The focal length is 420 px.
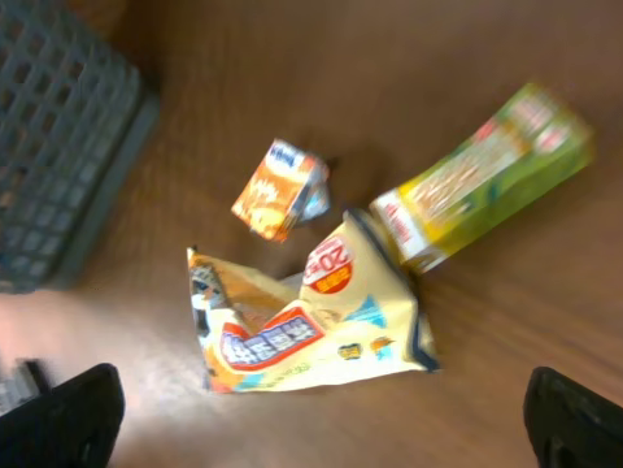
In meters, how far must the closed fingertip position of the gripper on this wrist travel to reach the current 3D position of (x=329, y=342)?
0.199

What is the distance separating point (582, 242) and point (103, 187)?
22.61 inches

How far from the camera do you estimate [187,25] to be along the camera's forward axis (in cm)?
66.8

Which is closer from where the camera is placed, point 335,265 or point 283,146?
point 335,265

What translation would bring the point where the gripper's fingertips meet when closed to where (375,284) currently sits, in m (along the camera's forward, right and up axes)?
(0.183, 0.040, 0.002)

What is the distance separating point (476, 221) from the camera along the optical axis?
27.3 cm

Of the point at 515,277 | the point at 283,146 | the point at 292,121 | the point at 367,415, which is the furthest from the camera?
the point at 292,121

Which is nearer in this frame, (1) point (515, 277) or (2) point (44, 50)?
(1) point (515, 277)

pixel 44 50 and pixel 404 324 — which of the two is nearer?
pixel 404 324

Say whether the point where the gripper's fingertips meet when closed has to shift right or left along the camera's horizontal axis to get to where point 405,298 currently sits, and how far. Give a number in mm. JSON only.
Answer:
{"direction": "right", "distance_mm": 60}

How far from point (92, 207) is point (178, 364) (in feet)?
0.942

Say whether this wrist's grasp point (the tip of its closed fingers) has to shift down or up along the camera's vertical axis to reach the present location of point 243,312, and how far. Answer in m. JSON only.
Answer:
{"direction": "down", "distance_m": 0.024}

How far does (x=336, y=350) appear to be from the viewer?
293 mm

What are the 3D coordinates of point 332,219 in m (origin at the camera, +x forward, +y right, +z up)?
(0.376, 0.019, 0.013)

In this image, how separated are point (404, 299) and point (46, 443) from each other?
23.3cm

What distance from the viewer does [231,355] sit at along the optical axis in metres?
0.309

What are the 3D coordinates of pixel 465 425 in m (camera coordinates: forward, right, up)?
(0.263, 0.097, -0.121)

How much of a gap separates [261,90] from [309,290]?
0.310m

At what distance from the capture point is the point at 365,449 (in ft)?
0.966

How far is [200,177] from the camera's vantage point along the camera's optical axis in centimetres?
51.2

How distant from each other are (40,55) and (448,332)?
52.4 cm

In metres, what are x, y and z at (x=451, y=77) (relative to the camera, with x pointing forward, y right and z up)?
(0.354, 0.119, 0.133)

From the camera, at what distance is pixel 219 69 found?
1.863 ft

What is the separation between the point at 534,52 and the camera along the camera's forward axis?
1.042ft

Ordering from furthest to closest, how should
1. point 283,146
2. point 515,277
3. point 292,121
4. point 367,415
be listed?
point 292,121
point 283,146
point 367,415
point 515,277

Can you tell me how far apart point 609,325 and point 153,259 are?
45.5 cm

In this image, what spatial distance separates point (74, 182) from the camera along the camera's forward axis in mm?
560
